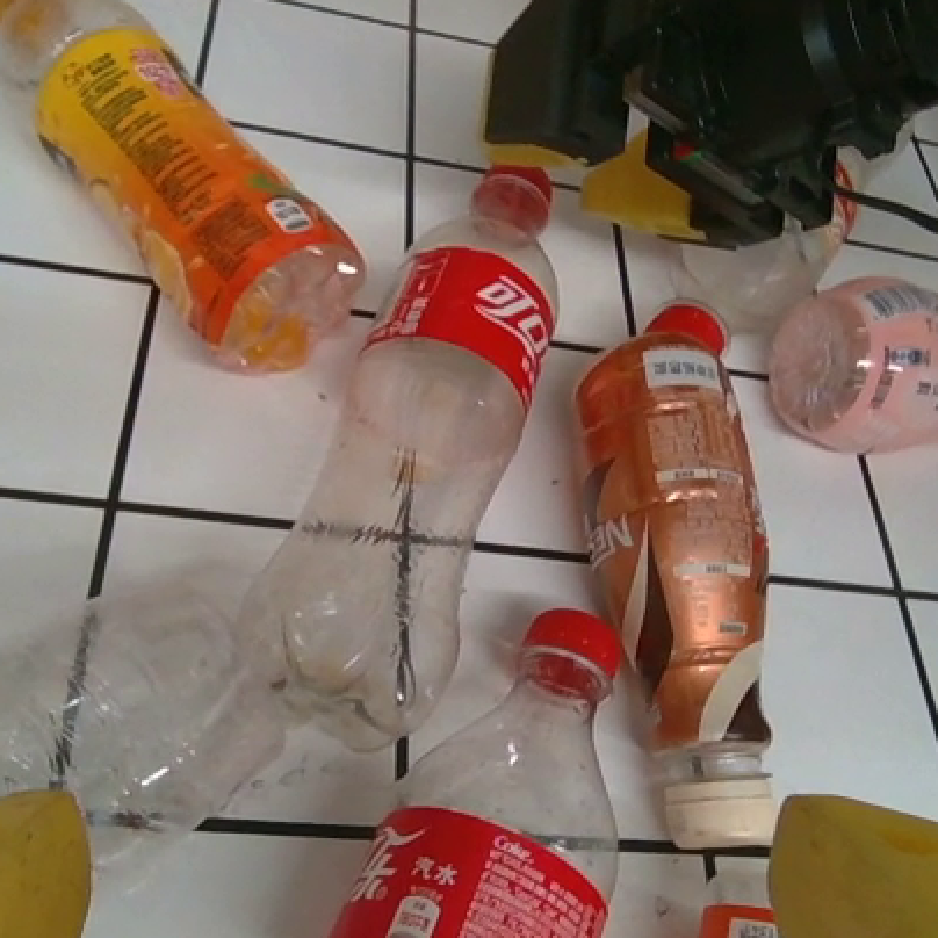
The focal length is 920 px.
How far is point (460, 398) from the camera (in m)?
0.290
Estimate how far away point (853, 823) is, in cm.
8.1
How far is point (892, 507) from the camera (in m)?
0.382
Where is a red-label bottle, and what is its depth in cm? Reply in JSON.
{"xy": [479, 932], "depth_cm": 20.8}
